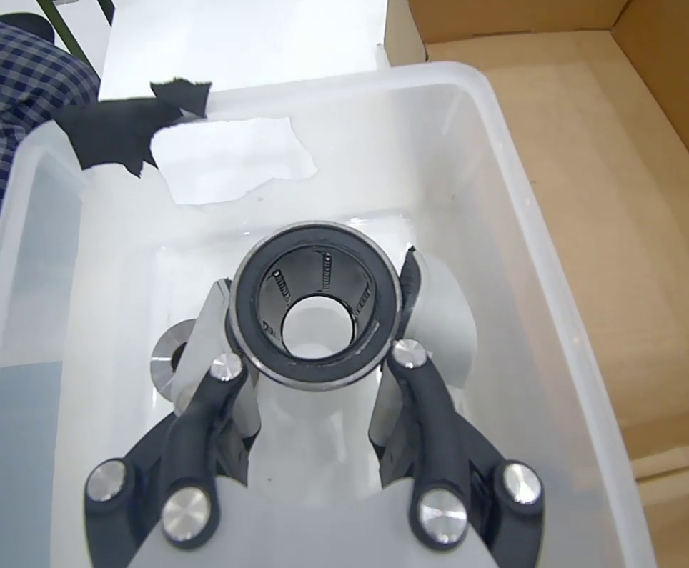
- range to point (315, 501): 17 cm
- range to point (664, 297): 20 cm
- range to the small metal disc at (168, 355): 15 cm
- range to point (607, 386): 19 cm
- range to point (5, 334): 11 cm
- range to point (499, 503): 7 cm
